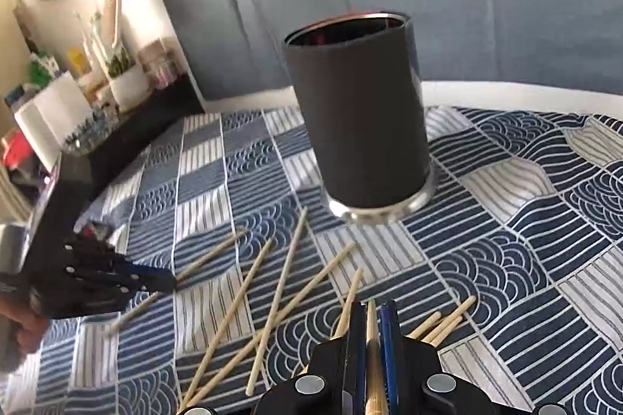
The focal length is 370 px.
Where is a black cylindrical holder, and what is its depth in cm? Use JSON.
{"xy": [354, 71], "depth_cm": 23.8}
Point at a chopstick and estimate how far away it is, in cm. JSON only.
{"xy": [295, 239], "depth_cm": 32.6}
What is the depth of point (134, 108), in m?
0.57
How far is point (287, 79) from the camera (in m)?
0.59
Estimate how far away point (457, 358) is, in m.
0.22
